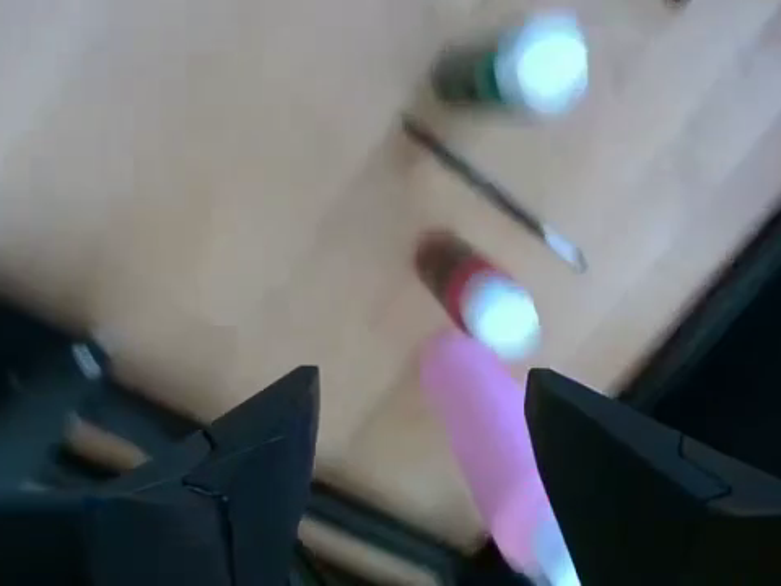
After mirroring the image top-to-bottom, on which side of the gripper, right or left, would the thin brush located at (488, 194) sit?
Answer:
Right.
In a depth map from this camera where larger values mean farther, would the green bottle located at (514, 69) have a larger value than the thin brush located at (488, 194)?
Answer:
No.
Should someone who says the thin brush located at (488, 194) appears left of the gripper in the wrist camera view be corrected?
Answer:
Yes.
